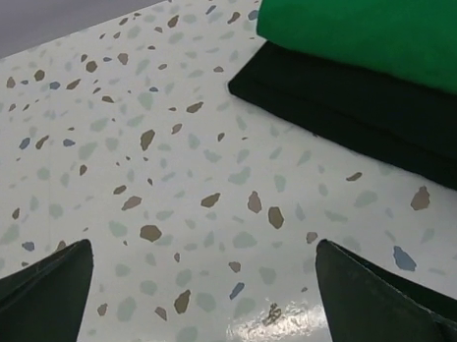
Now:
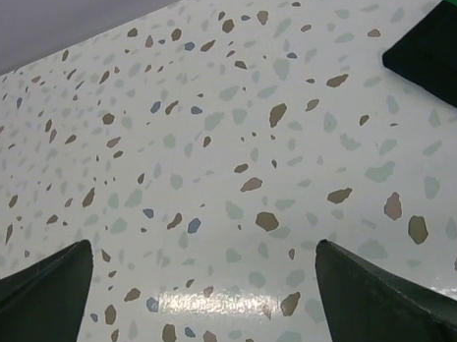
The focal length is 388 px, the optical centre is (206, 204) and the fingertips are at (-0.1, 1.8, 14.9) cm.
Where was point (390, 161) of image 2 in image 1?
[246, 167]
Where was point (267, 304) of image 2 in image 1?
[161, 307]
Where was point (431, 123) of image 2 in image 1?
[272, 134]
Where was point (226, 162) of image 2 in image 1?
[104, 186]
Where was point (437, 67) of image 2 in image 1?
[269, 90]
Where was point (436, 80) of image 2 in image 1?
[270, 100]
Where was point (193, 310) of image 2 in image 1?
[89, 332]
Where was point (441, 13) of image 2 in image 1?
[265, 52]
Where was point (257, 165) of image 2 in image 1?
[134, 185]
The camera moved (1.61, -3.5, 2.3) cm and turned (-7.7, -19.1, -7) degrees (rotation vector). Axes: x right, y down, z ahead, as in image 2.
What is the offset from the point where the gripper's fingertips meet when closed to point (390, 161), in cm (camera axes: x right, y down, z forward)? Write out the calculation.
In image 1: (246, 167)
Lens distortion: small
With the camera's turn undone = (246, 167) rotated by (7.7, 19.1, 7) degrees = (398, 121)
Parallax in y = 121 - 161 = -40 px
Pixels from centre = 121 - 204 = -83 px
Depth = (focal length × move down - pixels from centre × move ahead) / parallax = (388 × (-3.5) - (-83) × 2.3) / (-40) = (-1358 - (-190.9)) / (-40) = -1167.1 / (-40) = 29.2 cm
Right of the camera ≈ 14.0 cm
Down from the camera ≈ -3.3 cm
From the fingertips = (right, down, depth) - fingertips = (14.0, -3.3, 29.2) - (-0.1, 1.8, 14.9) = (14.1, -5.1, 14.3) cm
If I closed now, would that point be between the fingertips? no
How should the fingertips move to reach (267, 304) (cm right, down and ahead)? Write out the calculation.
In image 1: (161, 307)
Lens distortion: small
With the camera's turn undone = (161, 307) rotated by (7.7, 19.1, 7) degrees = (282, 255)
Parallax in y = 255 - 304 = -49 px
Pixels from centre = 255 - 204 = 51 px
Depth = (focal length × move down - pixels from centre × move ahead) / parallax = (388 × (-3.5) - 51 × 2.3) / (-49) = (-1358 - 117.3) / (-49) = -1475.3 / (-49) = 30.1 cm
Right of the camera = (x - centre x) × depth / focal length = (267 - 206) × 30.1 / 388 = 4.7 cm
Down from the camera = (y - centre y) × depth / focal length = (304 - 204) × 30.1 / 388 = 7.8 cm
From the fingertips = (right, down, depth) - fingertips = (4.7, 7.8, 30.1) - (-0.1, 1.8, 14.9) = (4.8, 6.0, 15.2) cm
If I closed now, would that point be between the fingertips? no
